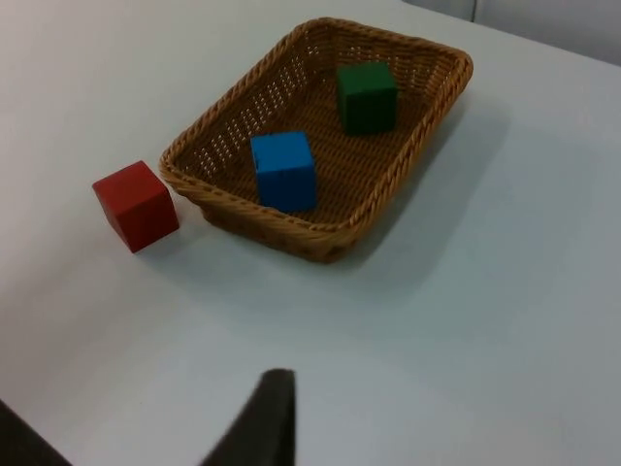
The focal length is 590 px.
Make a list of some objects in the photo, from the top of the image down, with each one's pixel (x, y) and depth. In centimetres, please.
1. green cube: [367, 92]; 55.8 cm
2. blue cube: [283, 162]; 49.4 cm
3. brown wicker basket: [210, 164]; 54.7 cm
4. red cube: [135, 202]; 49.3 cm

